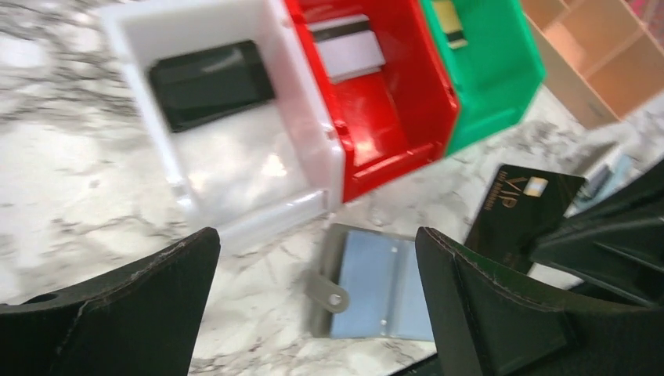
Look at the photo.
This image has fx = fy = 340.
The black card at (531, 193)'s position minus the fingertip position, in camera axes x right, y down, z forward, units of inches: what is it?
(4.7, -0.7, 1.8)
